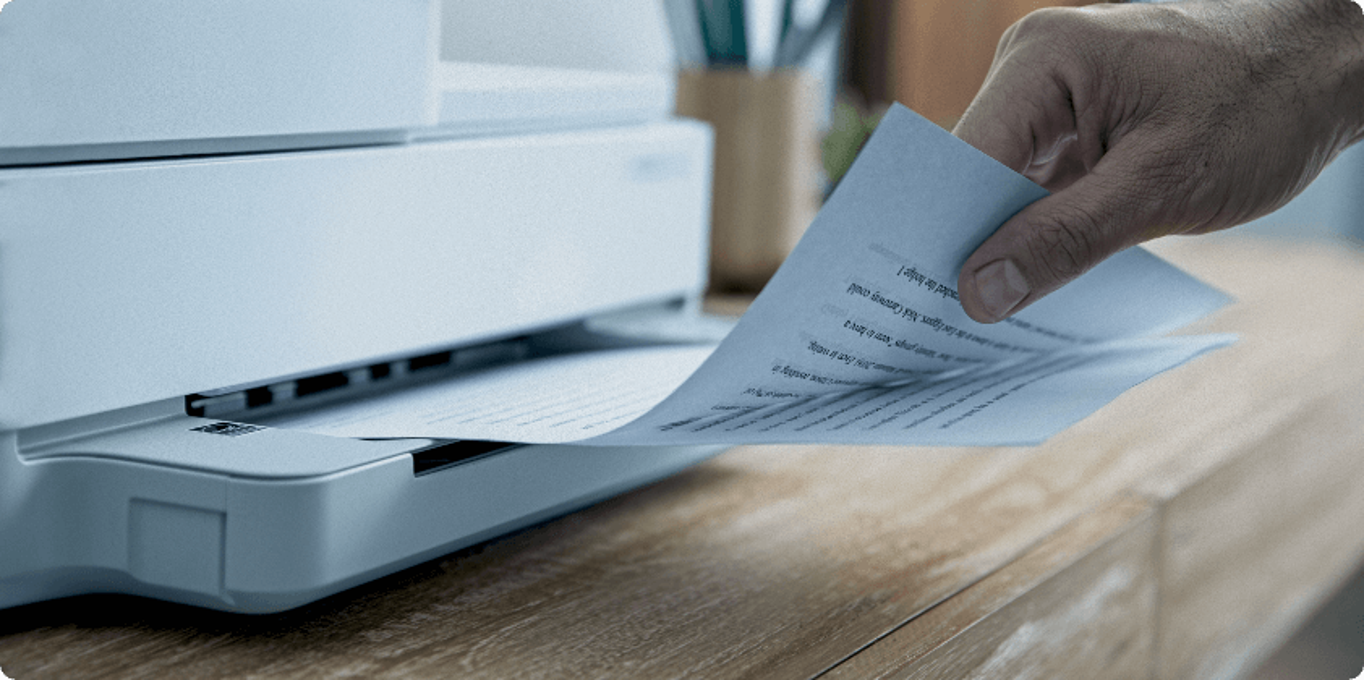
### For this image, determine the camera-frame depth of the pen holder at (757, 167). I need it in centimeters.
Estimated at 94.0 cm.

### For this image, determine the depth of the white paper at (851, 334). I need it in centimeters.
Estimated at 47.5 cm.

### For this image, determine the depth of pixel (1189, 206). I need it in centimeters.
Estimated at 51.2 cm.

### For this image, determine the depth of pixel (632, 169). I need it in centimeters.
Estimated at 62.3 cm.

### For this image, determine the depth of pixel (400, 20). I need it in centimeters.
Estimated at 51.4 cm.

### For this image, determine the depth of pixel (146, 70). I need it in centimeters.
Estimated at 45.2 cm.

